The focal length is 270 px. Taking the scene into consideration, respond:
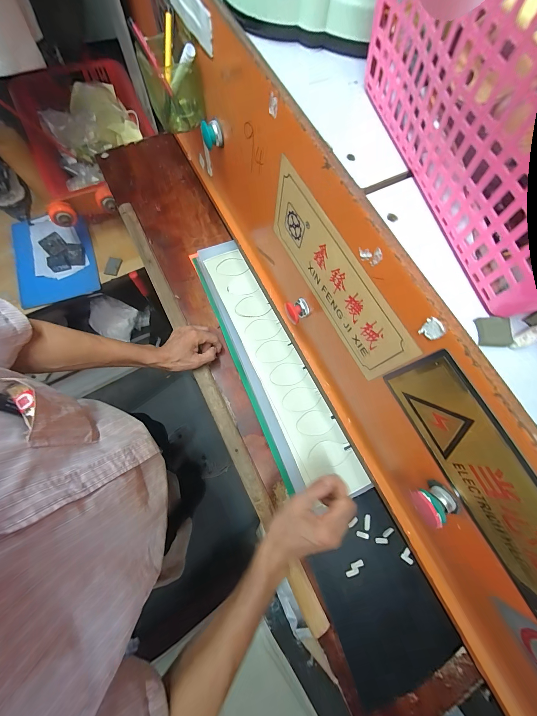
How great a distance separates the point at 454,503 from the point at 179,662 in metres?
0.374

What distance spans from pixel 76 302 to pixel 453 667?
1.642 meters

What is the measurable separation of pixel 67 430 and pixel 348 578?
524 mm

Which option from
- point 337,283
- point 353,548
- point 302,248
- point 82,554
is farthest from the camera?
point 353,548

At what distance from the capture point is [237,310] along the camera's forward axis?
0.583 meters

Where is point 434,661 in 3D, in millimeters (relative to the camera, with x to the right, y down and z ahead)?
(288, 527, 471)

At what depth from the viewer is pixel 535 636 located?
28.0 centimetres

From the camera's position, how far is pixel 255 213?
57.7 cm

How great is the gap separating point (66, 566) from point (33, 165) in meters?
1.116

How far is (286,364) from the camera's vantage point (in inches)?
22.07

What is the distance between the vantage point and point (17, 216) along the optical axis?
0.907m

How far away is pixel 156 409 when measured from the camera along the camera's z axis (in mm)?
1454

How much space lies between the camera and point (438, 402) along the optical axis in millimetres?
256

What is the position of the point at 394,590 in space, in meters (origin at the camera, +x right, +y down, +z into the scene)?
(0.234, 0.431, 0.505)

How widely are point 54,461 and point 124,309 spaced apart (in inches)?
43.30

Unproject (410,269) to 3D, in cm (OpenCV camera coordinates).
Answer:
(11.7, -7.2, 22.3)

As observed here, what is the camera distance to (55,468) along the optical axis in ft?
0.844

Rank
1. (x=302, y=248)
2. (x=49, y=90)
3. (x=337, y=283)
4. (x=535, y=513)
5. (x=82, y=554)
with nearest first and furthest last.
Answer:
(x=535, y=513) → (x=82, y=554) → (x=337, y=283) → (x=302, y=248) → (x=49, y=90)

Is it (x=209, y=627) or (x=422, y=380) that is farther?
(x=209, y=627)

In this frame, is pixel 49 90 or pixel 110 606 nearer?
pixel 110 606

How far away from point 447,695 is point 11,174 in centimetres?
163.4

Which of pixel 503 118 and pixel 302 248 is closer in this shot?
pixel 503 118

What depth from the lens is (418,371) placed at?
0.262 meters
